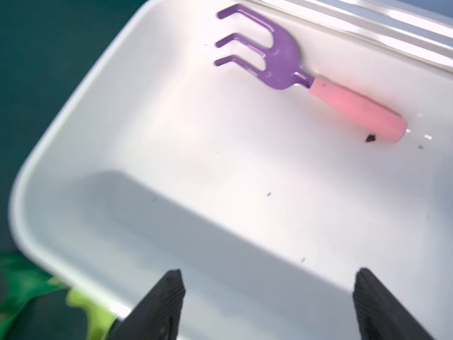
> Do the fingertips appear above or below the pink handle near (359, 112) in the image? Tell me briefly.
The fingertips appear below the pink handle near (359, 112) in the image.
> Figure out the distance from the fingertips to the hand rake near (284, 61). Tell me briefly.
Looks like 210 mm.
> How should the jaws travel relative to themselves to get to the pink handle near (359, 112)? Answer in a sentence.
It's 95 mm right, 8 mm up and 177 mm forward.
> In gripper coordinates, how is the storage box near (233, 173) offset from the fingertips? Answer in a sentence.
Using the gripper's own axes, the move from the fingertips to the storage box near (233, 173) is 30 mm left, 48 mm down and 160 mm forward.
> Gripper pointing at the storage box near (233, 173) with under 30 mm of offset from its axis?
No.
